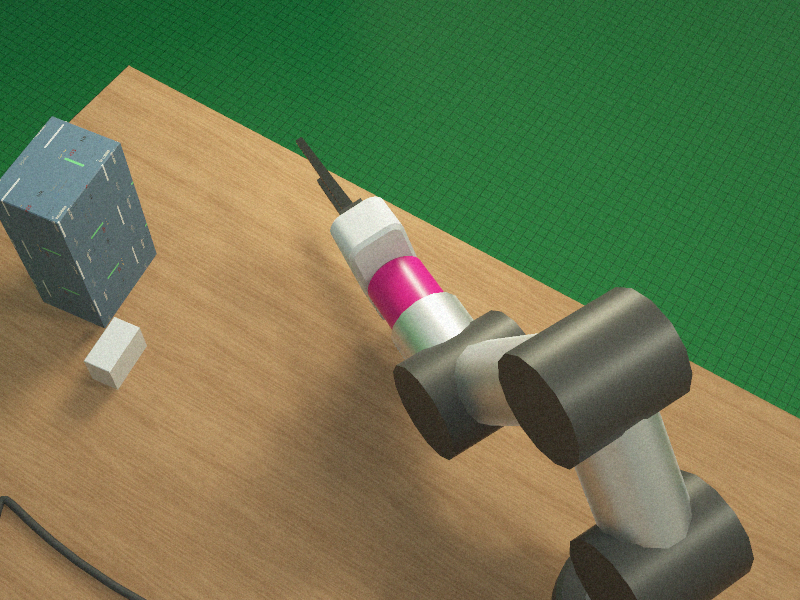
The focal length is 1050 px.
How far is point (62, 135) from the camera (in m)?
0.863
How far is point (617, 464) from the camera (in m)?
0.651
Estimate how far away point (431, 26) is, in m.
2.169
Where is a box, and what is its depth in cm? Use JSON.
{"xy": [76, 220], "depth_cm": 84.2}
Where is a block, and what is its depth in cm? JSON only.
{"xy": [115, 353], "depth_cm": 90.8}
